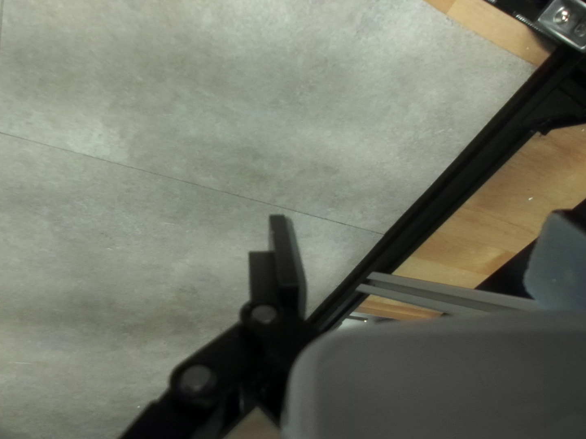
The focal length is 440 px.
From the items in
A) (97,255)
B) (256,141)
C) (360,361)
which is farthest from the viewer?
(97,255)

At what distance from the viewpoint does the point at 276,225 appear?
5.43 inches

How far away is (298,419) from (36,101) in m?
0.254

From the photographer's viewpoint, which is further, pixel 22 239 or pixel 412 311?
pixel 412 311

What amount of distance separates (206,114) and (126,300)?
0.206 metres

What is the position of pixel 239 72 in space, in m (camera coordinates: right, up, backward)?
(-0.032, 0.088, -0.260)

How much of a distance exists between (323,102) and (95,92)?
0.140m

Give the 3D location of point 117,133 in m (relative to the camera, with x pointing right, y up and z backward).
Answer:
(-0.112, 0.055, -0.272)

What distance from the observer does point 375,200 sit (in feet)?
1.175

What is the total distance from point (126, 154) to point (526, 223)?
352mm

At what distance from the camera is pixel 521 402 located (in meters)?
0.070

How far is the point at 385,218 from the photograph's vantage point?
37.6 cm

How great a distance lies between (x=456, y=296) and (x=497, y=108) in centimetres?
13.3

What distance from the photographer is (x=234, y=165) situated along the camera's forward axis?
307 mm

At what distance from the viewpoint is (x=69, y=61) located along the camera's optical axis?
23.5cm

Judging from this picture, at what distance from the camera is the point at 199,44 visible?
24.4 cm

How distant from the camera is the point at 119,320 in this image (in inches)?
16.15

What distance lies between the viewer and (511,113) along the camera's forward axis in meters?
0.311

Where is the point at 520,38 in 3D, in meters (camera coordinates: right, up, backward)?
(0.138, 0.111, -0.282)

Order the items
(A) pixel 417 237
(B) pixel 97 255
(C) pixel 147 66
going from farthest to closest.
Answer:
(A) pixel 417 237 → (B) pixel 97 255 → (C) pixel 147 66

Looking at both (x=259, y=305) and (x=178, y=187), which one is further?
(x=178, y=187)

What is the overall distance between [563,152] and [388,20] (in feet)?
0.651

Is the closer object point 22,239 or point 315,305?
point 22,239
